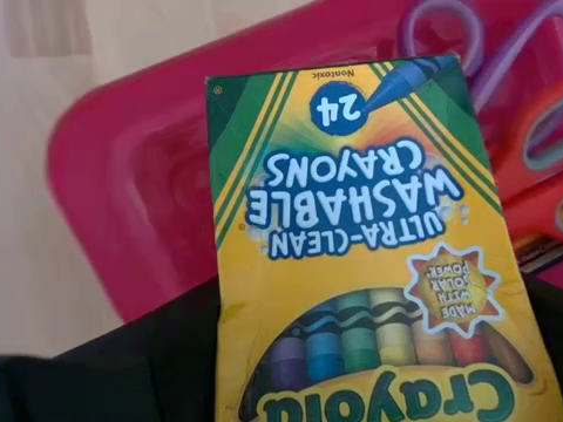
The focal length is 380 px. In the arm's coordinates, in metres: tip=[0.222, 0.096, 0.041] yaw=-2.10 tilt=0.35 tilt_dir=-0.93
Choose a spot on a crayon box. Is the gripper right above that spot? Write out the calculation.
Crayon box: at (365, 235)
Going straight down, the gripper lands at: (369, 277)
Offset right in the image ≈ -0.006 m
Offset up in the image ≈ 0.015 m
Image right, in the arm's axes = (cos(yaw), sin(yaw)) = (cos(-2.10), sin(-2.10)) = (-0.505, -0.863)
Image up, in the arm's axes = (-sin(yaw), cos(yaw)) = (0.863, -0.505)
Move = offset right × image right + offset up × image up = -0.006 × (-0.505, -0.863) + 0.015 × (0.863, -0.505) = (0.016, -0.002) m
New position = tip + move = (0.222, 0.096) + (0.016, -0.002) = (0.238, 0.094) m
Length of the move = √(0.016² + (-0.002)²) = 0.016 m
Lined up (within 0.02 m)? 0.016 < 0.02, so yes
